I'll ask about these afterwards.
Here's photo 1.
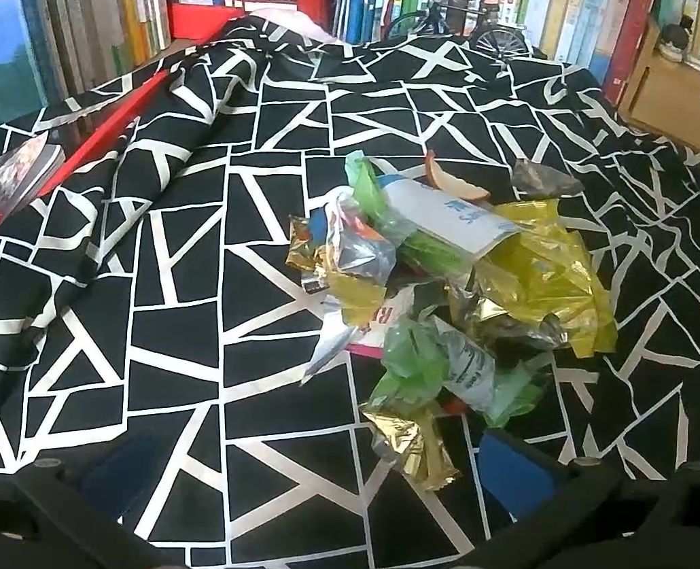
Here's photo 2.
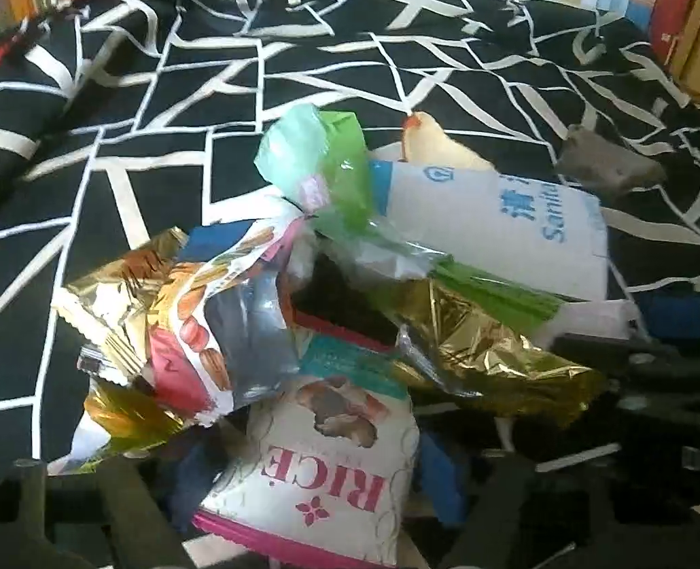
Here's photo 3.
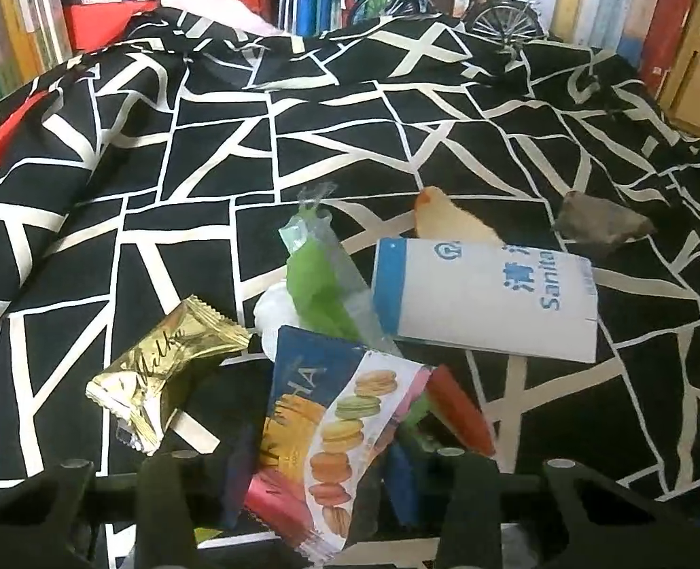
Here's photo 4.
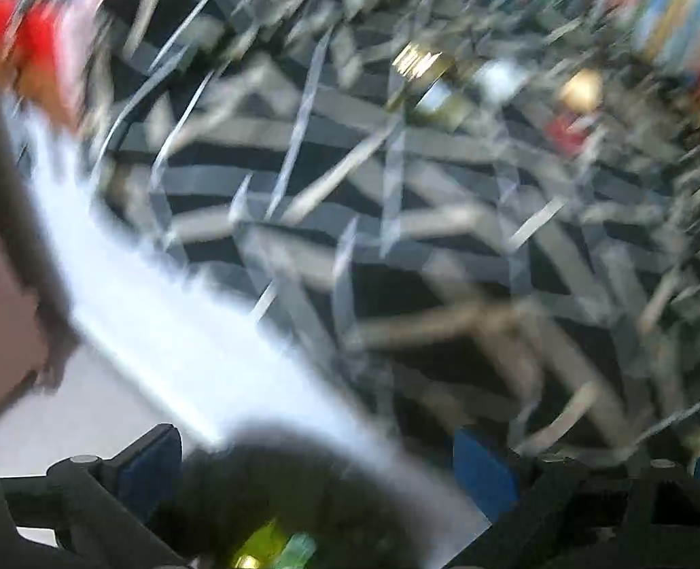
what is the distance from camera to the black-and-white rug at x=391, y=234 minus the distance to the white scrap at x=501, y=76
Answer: around -0.143 m
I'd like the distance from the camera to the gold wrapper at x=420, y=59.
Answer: around 0.398 m
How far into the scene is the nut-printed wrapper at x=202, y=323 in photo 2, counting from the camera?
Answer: around 0.123 m
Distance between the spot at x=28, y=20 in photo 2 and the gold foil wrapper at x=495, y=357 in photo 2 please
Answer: around 0.366 m
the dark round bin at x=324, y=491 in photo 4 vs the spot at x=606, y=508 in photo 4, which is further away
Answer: the dark round bin at x=324, y=491 in photo 4
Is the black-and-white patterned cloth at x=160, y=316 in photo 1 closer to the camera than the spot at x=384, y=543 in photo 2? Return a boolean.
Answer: false
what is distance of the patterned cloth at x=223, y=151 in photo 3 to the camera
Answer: around 0.315 m
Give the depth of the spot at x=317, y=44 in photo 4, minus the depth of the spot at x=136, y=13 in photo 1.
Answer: -0.092 m
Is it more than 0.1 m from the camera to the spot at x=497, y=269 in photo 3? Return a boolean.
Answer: true
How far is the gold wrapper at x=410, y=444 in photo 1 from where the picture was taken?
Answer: around 0.280 m
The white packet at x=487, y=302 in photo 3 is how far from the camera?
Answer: around 0.234 m
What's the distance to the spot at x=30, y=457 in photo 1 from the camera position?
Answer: around 0.274 m
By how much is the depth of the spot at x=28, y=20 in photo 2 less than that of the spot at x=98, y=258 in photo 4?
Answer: 0.312 m
